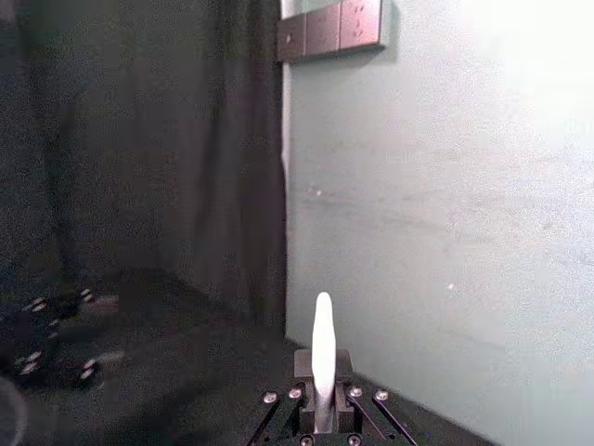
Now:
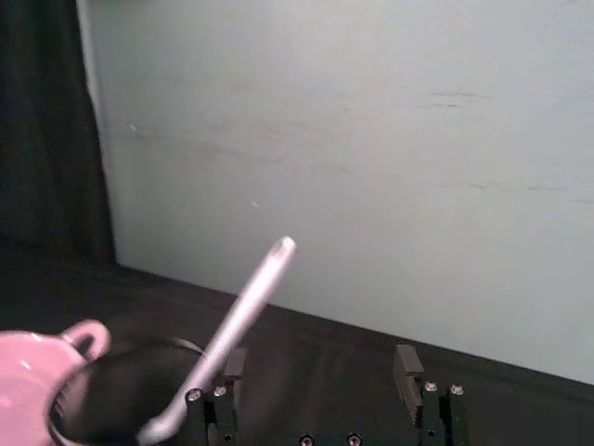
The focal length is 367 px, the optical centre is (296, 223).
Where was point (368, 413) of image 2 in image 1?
out of view
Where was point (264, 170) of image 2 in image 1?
[465, 249]
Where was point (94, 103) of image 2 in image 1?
[284, 168]
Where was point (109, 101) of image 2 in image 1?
[298, 166]
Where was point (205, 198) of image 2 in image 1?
[388, 271]
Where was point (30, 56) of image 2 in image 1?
[239, 128]
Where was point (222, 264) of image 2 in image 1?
[399, 346]
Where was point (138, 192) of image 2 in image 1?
[315, 256]
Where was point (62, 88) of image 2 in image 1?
[260, 155]
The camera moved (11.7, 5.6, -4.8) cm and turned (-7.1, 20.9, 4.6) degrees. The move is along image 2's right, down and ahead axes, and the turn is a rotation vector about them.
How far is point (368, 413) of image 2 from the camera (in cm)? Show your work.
In image 1: out of view, so can't triangulate
Depth by eye ≈ 32.7 cm
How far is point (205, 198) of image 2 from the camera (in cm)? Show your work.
In image 1: (388, 271)
Lens distortion: small
Corrected for the turn = (388, 271) rotated by (7.1, -20.9, -4.6) degrees = (253, 222)
Parallax in x = 253 - 205 = 48 px
Pixels from centre = 253 - 296 = -43 px
Depth = (focal length · move right - pixels from centre · move ahead) / parallax = (367 · 11.7 - (-43) · (-4.8)) / 48 = (4293.9 - 206.4) / 48 = 4087.5 / 48 = 85.2 cm
